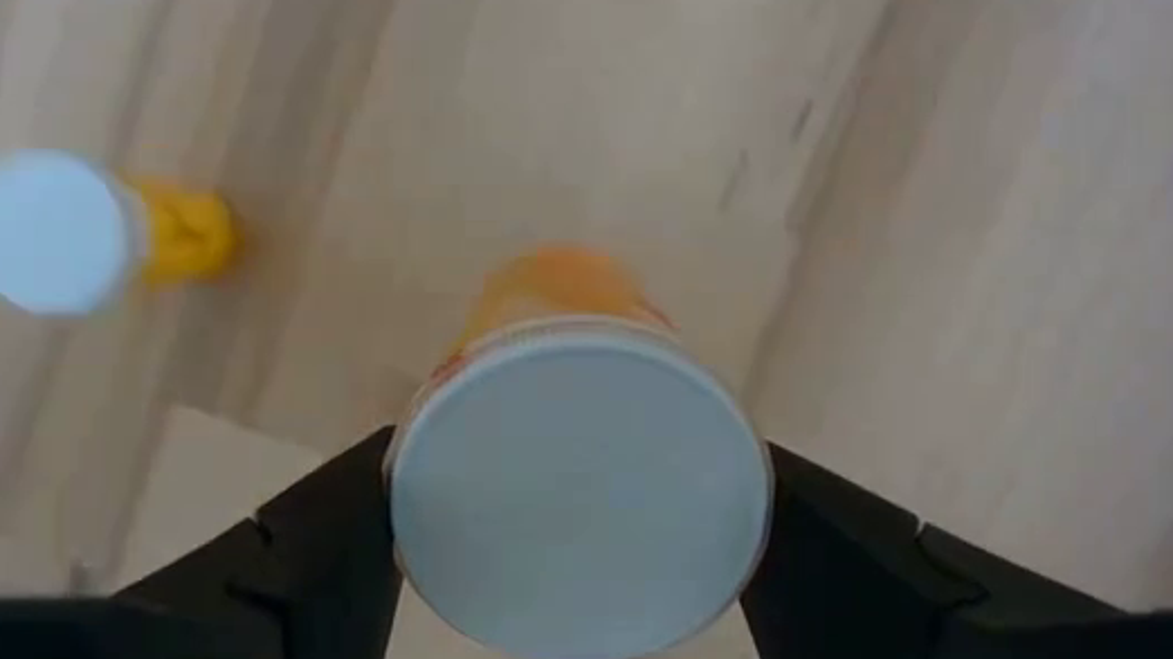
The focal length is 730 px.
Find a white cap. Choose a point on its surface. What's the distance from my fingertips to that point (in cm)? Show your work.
Where the fingertips would meet: pixel (574, 472), depth ≈ 11.0 cm
White cap: pixel (55, 223), depth ≈ 11.4 cm
Ahead = object depth − fingertip depth = 11.4 − 11.0 = 0.4 cm
Right of the fingertips ≈ -8.1 cm
Down from the fingertips ≈ -3.8 cm
Straight-line distance = √(ahead² + right² + down²) = √(0.4² + (-8.1)² + (-3.8)²) = 9.0 cm
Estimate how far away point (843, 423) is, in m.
0.179
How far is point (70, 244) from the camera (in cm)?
11.4
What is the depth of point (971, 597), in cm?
6.1
